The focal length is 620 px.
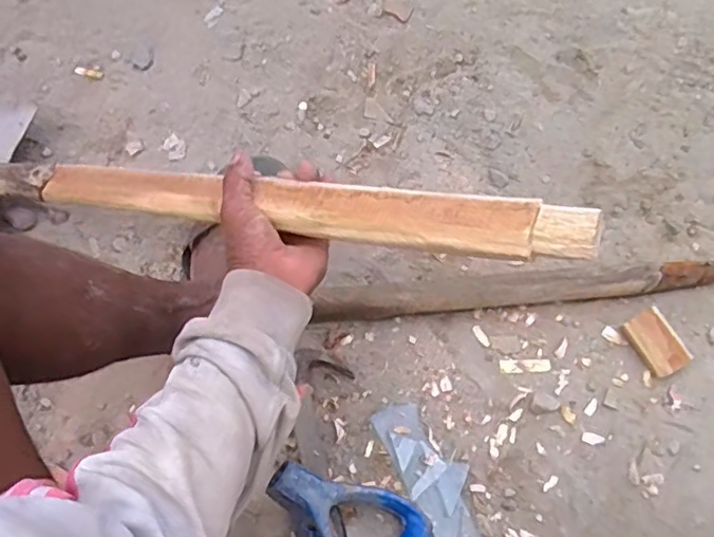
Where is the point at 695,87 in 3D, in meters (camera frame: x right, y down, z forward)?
(0.471, -0.252, 0.859)

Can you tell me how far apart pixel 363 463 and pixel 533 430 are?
0.199 meters

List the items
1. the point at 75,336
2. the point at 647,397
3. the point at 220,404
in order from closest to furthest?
the point at 220,404 < the point at 75,336 < the point at 647,397

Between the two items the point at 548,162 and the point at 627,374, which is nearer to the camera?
the point at 627,374

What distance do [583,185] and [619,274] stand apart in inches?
5.44

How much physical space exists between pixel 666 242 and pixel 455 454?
0.390m

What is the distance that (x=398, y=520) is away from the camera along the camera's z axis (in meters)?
0.670

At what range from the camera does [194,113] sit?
82.6 centimetres

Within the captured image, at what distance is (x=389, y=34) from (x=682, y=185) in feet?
1.472

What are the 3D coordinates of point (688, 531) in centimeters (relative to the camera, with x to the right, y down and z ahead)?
(36.8, 29.2, 68.7)

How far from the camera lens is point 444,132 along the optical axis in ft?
2.728

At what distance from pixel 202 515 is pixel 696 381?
0.638 metres

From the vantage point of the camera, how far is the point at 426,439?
692 millimetres

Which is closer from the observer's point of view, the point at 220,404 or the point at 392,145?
the point at 220,404

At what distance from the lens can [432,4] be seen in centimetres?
89.3

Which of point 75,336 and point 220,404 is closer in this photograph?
point 220,404

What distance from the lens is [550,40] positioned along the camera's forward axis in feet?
2.876

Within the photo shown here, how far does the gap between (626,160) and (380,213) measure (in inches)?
19.83

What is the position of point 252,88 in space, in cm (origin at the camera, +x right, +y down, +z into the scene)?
(-14.1, -24.4, 83.8)

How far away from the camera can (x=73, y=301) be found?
0.447 metres

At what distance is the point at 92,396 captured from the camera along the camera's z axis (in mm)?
710

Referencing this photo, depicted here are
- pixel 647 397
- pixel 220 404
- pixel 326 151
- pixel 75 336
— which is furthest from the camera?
pixel 326 151

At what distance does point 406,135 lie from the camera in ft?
2.708
